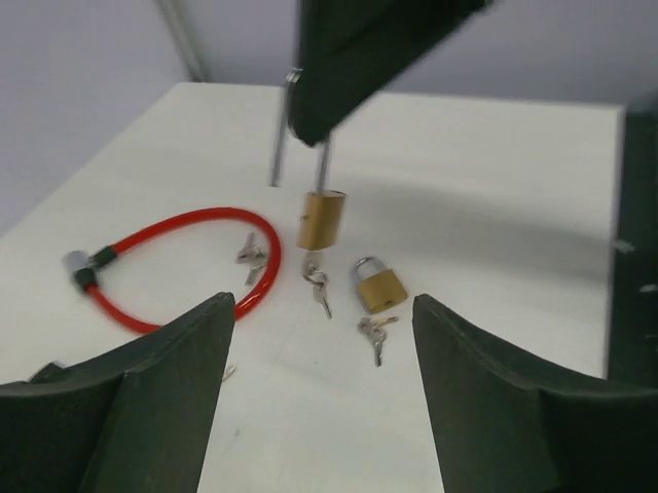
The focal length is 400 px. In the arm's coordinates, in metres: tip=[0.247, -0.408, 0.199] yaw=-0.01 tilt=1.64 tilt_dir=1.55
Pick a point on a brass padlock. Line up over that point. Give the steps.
Brass padlock: pixel (382, 292)
Going straight down, the gripper lands at: (357, 455)
Gap right in the image ≈ 0.030 m
Gap up in the image ≈ 0.126 m
Image right, in the arm's axes = (cos(yaw), sin(yaw)) = (cos(-0.01), sin(-0.01)) = (1.000, -0.010)
Image up, in the arm's axes = (-sin(yaw), cos(yaw)) = (0.010, 1.000)
Move = gap right · image right + gap up · image up = 0.030 · (1.000, -0.010) + 0.126 · (0.010, 1.000) = (0.031, 0.126) m
New position = tip + move = (0.247, -0.408) + (0.031, 0.126) = (0.278, -0.282) m
Length of the move = √(0.031² + 0.126²) = 0.130 m
Already lined up (within 0.02 m)? 0.130 ≥ 0.02, so no
